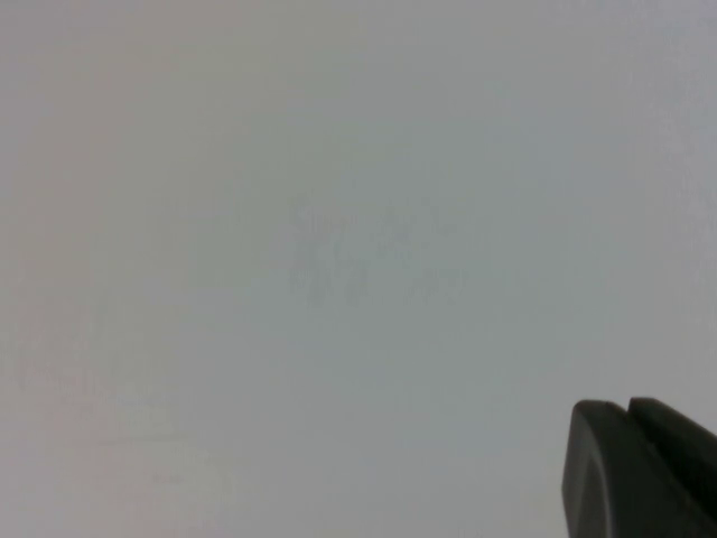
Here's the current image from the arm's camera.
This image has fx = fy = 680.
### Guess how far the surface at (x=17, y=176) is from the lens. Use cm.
It's about 53.1 centimeters away.

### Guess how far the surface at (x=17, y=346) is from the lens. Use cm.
It's about 54.4 centimeters away.

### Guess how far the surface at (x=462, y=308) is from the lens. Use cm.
It's about 51.2 centimeters away.

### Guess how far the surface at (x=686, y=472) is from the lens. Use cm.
It's about 9.1 centimeters away.

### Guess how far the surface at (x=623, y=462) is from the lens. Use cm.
It's about 9.0 centimeters away.

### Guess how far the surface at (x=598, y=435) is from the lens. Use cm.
It's about 9.9 centimeters away.

